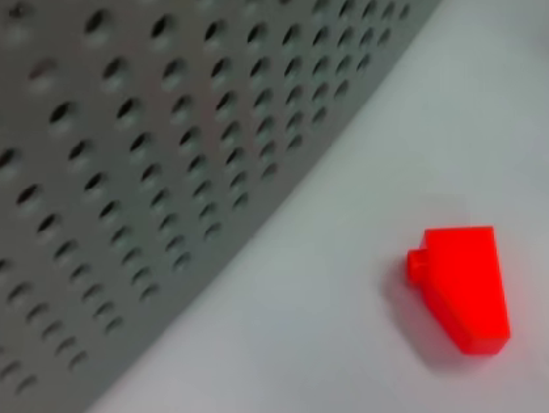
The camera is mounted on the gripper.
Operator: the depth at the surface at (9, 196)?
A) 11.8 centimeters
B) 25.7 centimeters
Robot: A)
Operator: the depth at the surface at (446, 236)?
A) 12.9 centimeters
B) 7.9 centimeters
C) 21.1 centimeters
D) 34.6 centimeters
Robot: C)
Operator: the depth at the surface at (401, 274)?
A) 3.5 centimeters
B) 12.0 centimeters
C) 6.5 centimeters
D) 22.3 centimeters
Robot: D)
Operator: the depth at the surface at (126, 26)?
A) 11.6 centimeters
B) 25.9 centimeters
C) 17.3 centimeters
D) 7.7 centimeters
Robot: A)
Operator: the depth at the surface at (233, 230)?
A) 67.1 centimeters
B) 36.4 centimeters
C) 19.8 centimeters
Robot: C)
